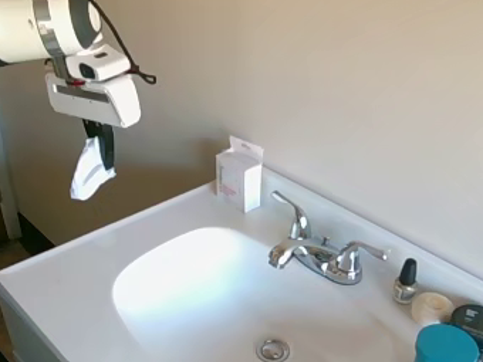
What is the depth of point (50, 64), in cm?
94.3
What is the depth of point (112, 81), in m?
0.85
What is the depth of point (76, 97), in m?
0.92
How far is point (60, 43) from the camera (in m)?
0.75
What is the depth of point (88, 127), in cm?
95.1
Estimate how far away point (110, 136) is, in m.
0.95
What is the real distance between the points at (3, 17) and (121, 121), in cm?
21.7
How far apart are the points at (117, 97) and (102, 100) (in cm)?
4.3
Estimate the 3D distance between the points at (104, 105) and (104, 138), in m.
0.08
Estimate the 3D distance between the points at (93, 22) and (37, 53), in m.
0.09
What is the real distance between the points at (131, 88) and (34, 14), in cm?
18.1
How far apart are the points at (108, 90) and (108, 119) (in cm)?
6.2
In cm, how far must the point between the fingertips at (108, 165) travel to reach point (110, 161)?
1.5
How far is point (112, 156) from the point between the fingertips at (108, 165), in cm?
2.1
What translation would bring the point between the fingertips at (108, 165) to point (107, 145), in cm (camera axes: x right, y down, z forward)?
0.6, -3.1, -3.4
